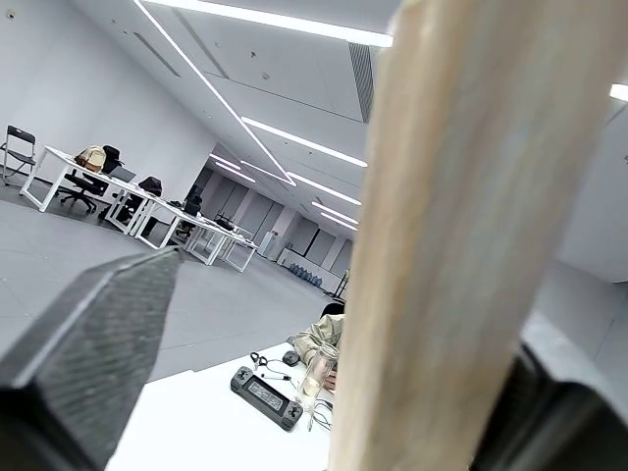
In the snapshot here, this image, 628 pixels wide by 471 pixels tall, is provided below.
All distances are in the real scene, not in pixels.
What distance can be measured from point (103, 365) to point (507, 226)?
0.08 metres

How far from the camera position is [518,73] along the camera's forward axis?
0.128 ft

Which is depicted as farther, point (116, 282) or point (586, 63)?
point (116, 282)

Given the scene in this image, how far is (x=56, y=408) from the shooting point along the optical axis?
48 mm

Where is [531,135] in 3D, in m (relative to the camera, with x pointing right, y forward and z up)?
(0.029, 0.038, 0.014)

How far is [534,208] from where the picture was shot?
41mm

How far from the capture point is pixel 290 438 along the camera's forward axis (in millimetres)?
733

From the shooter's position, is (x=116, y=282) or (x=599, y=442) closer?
(x=599, y=442)

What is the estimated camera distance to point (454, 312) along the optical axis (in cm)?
4.8

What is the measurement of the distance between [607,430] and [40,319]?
0.304ft

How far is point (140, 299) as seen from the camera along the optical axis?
7.2 centimetres

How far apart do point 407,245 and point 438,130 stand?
0.02 m

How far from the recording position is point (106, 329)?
0.06 meters

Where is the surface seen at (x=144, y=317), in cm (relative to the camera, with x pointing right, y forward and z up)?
(-4.1, 7.4, -1.8)

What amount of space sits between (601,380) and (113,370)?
0.287ft

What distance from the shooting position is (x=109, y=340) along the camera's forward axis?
6.2 cm

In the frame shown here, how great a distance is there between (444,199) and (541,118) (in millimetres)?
15

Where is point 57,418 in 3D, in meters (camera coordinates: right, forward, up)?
(-0.042, 0.049, -0.029)

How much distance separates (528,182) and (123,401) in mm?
88

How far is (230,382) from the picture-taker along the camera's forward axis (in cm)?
83.2
